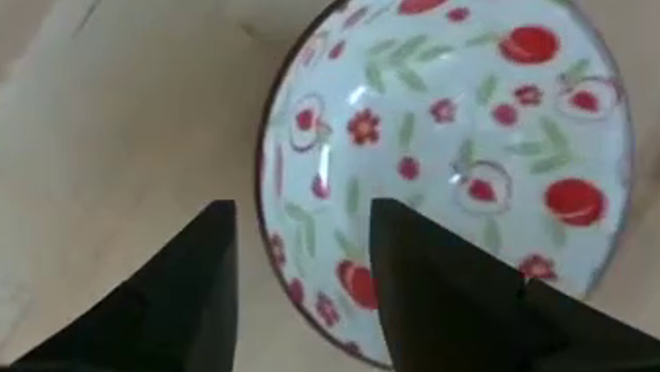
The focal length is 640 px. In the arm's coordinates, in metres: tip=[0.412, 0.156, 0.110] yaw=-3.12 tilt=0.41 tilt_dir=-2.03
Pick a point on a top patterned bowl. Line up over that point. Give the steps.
Top patterned bowl: at (445, 106)
Where the gripper would land: (254, 200)
Offset right in the picture ≈ 0.080 m
Offset up in the picture ≈ 0.027 m
Picture right, in the arm's axes = (cos(yaw), sin(yaw)) = (cos(-3.12), sin(-3.12)) = (-1.000, -0.022)
Picture up, in the arm's axes = (-sin(yaw), cos(yaw)) = (0.022, -1.000)
Move = offset right · picture right + offset up · picture up = 0.080 · (-1.000, -0.022) + 0.027 · (0.022, -1.000) = (-0.079, -0.029) m
Target = tip + move = (0.412, 0.156) + (-0.079, -0.029) = (0.333, 0.127) m
Distance to move = √((-0.079)² + (-0.029)²) = 0.084 m
Lined up before the move (within 0.02 m)? 0.084 ≥ 0.02, so no
